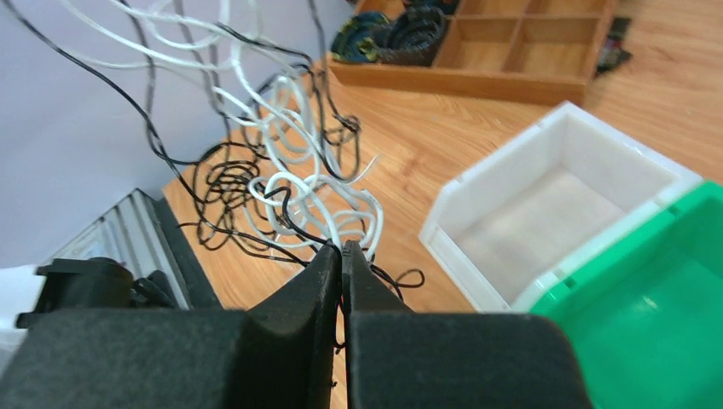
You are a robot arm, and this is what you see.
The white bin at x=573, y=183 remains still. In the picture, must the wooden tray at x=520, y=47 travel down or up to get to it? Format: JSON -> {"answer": "down"}
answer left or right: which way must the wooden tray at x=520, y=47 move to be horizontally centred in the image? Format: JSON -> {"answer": "left"}
